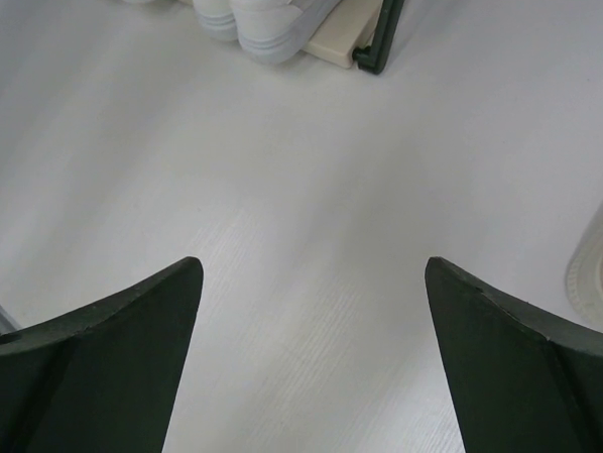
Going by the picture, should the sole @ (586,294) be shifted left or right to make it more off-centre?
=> right
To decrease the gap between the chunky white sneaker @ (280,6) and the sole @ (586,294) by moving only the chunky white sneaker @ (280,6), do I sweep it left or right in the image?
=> right
